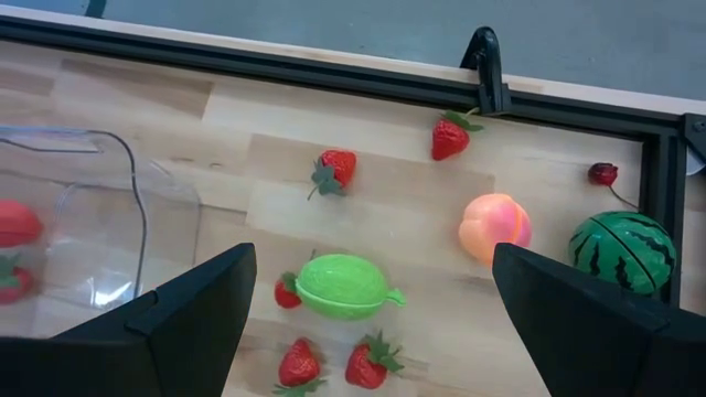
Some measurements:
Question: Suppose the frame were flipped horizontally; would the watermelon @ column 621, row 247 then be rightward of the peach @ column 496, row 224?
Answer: no

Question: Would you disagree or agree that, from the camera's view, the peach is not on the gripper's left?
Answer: agree

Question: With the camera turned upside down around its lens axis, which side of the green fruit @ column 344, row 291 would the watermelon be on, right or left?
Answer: left

